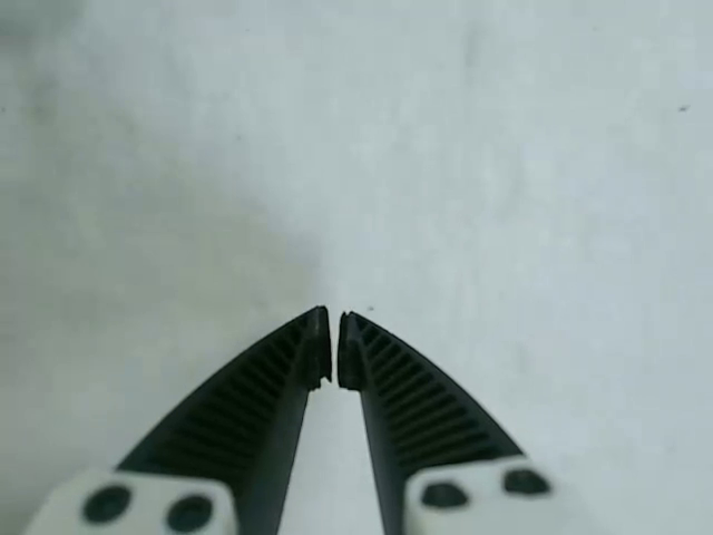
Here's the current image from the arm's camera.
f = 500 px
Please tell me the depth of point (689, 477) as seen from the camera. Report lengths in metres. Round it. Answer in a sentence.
In this image, the depth of point (689, 477) is roughly 0.17 m.
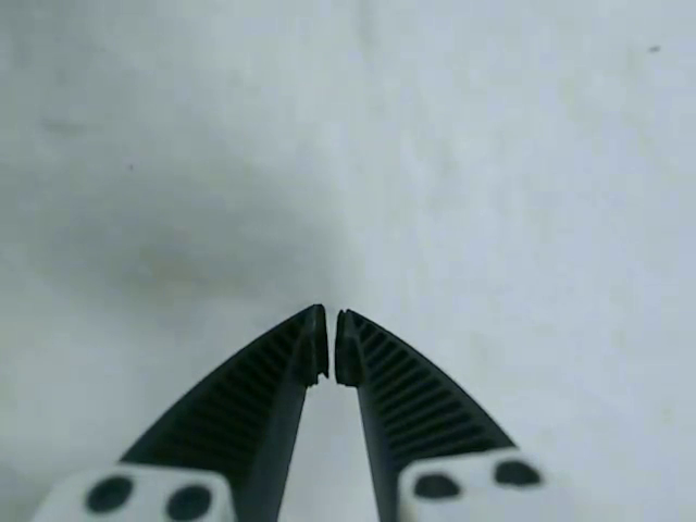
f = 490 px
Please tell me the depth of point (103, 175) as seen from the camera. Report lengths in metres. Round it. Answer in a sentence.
In this image, the depth of point (103, 175) is roughly 0.12 m.
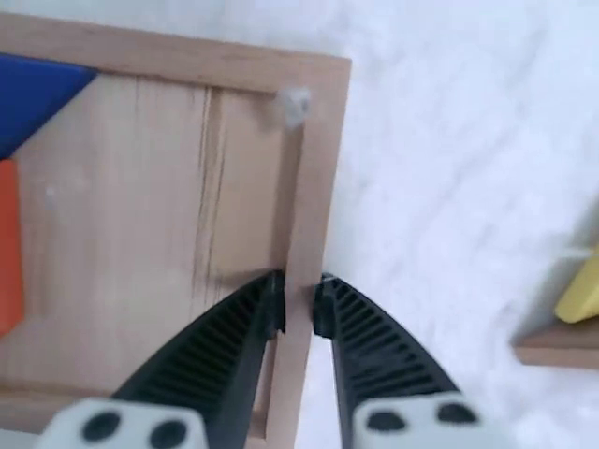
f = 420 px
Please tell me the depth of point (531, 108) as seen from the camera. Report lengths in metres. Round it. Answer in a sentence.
In this image, the depth of point (531, 108) is roughly 0.11 m.
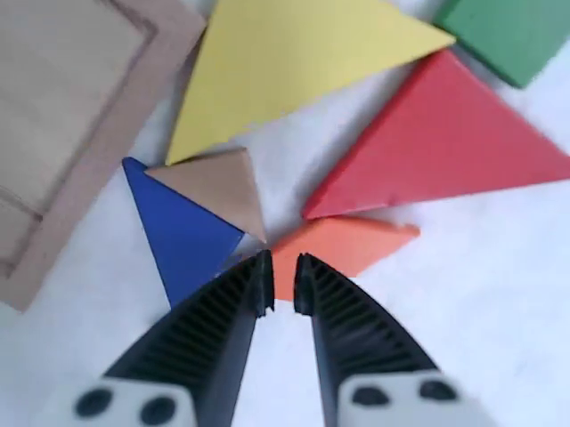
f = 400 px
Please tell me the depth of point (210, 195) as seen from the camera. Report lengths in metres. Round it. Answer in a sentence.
In this image, the depth of point (210, 195) is roughly 0.14 m.
